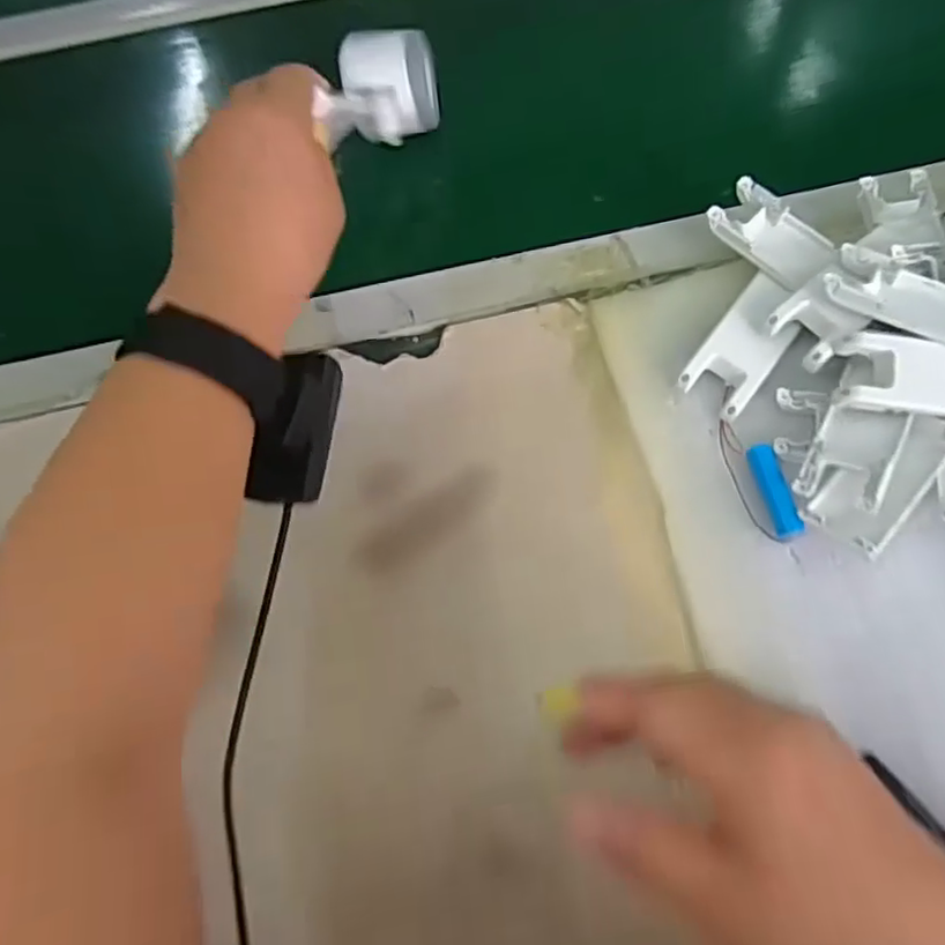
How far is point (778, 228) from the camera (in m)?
0.400
